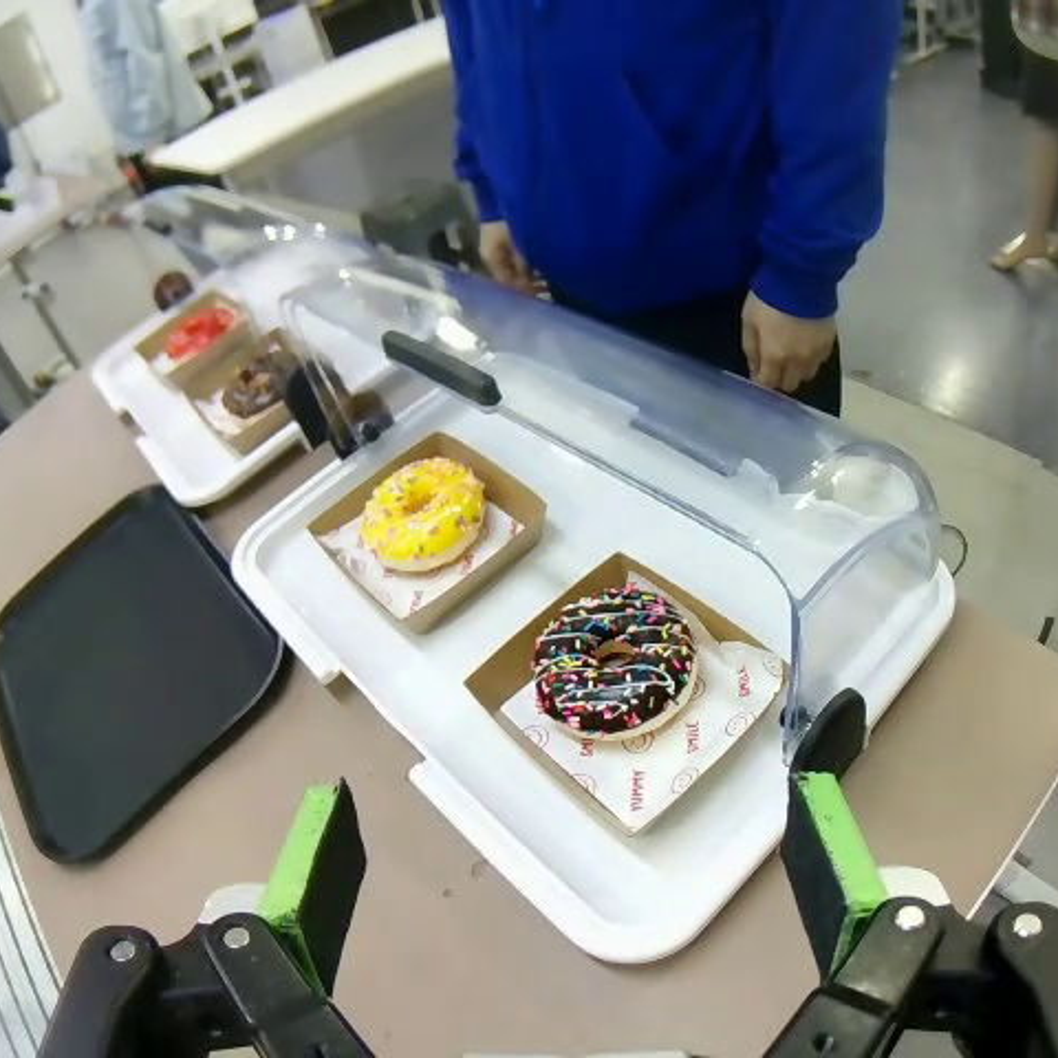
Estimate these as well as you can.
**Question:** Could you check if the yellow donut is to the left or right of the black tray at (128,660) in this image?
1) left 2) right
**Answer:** 2

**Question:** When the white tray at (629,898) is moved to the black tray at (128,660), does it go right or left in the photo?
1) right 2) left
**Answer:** 2

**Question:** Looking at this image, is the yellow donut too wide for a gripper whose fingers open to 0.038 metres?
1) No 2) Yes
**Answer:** 2

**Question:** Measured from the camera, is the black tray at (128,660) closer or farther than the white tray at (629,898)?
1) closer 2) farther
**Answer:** 2

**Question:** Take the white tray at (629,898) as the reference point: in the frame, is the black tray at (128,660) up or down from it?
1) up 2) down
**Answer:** 1

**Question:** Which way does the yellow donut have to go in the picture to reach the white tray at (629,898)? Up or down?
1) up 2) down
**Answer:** 2

